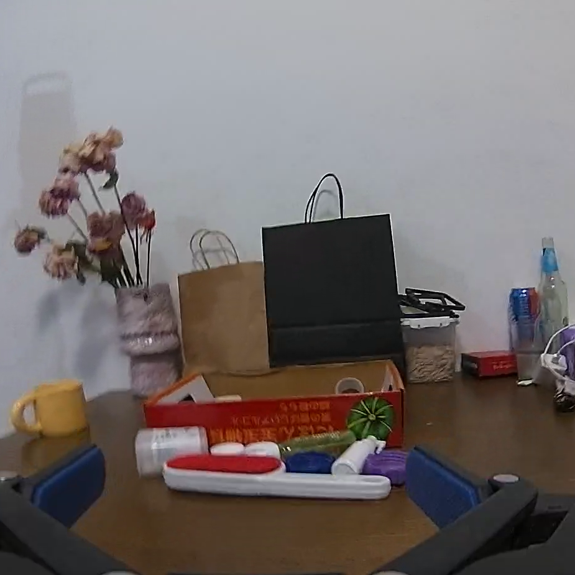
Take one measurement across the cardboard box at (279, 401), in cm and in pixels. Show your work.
True size ≈ 33.0 cm
Edges: (147, 400), (403, 403)
Size in the image = √((403 - 147)² + (403 - 400)²) = 256 px
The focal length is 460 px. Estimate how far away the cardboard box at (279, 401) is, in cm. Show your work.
Depth = focal length × true size / size in the image = 460 × 33.0 / 256 = 59.3 cm
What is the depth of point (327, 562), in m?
0.31
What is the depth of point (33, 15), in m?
1.08
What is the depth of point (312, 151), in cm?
94.1
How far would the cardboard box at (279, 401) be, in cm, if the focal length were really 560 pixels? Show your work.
Depth = focal length × true size / size in the image = 560 × 33.0 / 256 = 72.2 cm
